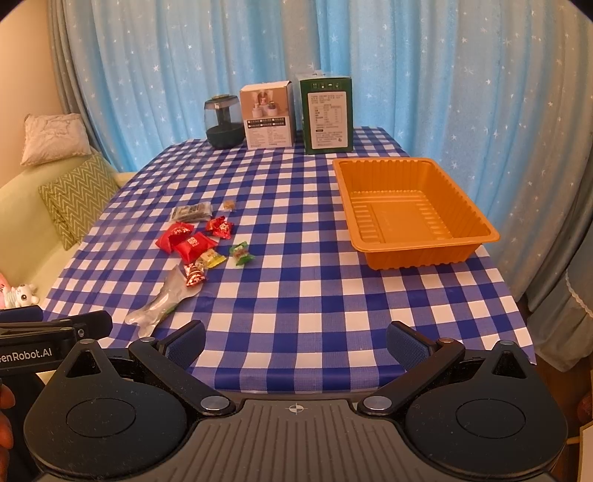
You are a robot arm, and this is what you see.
### In terms of distance from the camera, by what margin does point x=358, y=59 exceed point x=171, y=236?
Roughly 28.8 centimeters.

### Tell me the distance between the camera and point x=157, y=107.
Roughly 104.2 centimeters.

### Can you tell how far point x=65, y=243 is from the camera?
Roughly 104.8 centimeters.

### Point x=219, y=244 and point x=341, y=336: distance?
Roughly 25.4 centimeters.

### So how far away from us is point x=341, y=336 in this picture?
Roughly 30.3 centimeters.

